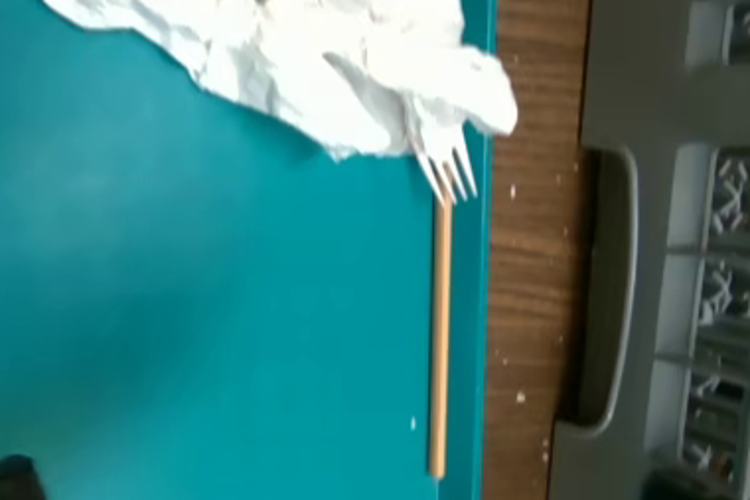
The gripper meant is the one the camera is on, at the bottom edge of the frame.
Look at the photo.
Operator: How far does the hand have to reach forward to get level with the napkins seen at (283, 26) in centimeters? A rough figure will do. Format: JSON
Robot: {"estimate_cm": 16}
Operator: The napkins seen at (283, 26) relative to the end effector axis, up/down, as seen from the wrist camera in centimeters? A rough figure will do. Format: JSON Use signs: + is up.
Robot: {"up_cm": 5}
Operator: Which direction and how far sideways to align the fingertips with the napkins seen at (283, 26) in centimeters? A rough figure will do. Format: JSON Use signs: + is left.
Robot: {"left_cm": 2}
